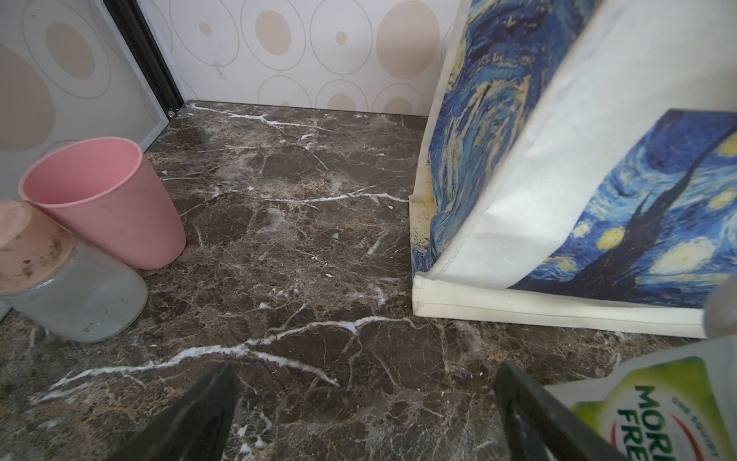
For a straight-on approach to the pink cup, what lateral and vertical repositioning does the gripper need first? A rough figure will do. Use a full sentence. Relative to where the gripper currently aims, the pink cup lies 24 centimeters to the left and 2 centimeters up.
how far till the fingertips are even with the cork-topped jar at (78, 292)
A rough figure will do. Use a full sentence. Measured along the approach axis, the fingertips are short of the cork-topped jar at (78, 292) by 9 centimeters.
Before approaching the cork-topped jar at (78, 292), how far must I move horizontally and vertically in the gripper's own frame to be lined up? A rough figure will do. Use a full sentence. The sideways and vertical offset from the gripper's axis to the cork-topped jar at (78, 292) is 21 centimeters to the left and 4 centimeters down.
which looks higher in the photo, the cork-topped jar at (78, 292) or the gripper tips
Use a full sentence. In the photo, the cork-topped jar at (78, 292) appears higher than the gripper tips.
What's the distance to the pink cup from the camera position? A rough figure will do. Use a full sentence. The camera sees the pink cup at a depth of 23 centimeters.
